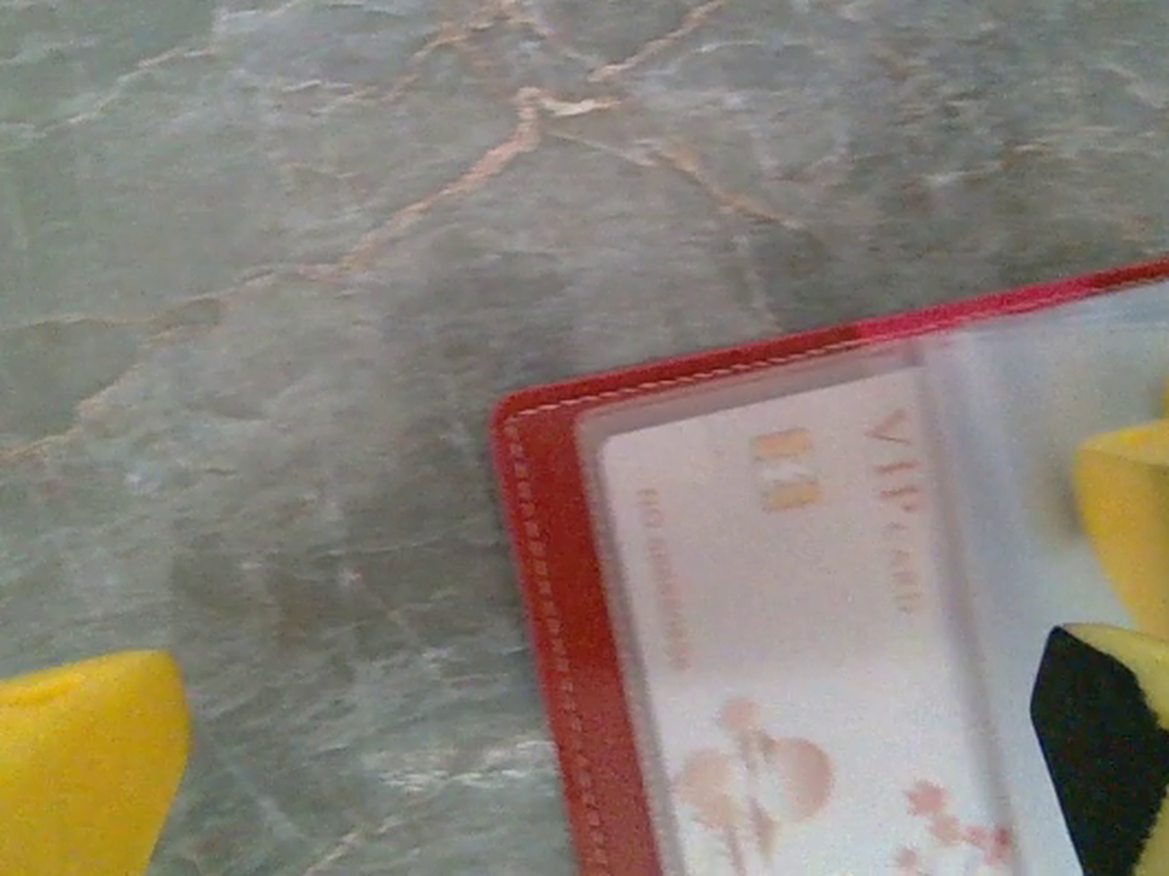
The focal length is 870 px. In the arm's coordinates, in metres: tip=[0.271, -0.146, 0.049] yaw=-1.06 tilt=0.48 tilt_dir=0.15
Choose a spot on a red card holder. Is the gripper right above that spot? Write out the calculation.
Red card holder: at (542, 452)
Going straight down, the gripper lands at: (563, 577)
Offset right in the image ~ -0.003 m
Offset up in the image ~ 0.020 m
Image right, in the arm's axes = (cos(yaw), sin(yaw)) = (cos(-1.06), sin(-1.06)) = (0.489, -0.872)
Image up, in the arm's axes = (-sin(yaw), cos(yaw)) = (0.872, 0.489)
Move = offset right * image right + offset up * image up = -0.003 * (0.489, -0.872) + 0.020 * (0.872, 0.489) = (0.016, 0.012) m
Goal = tip + move = (0.271, -0.146) + (0.016, 0.012) = (0.287, -0.134) m
Length of the move = sqrt(0.016**2 + 0.012**2) = 0.02000 m
Lined up (within 0.02 m)? 0.02000 >= 0.02, so no
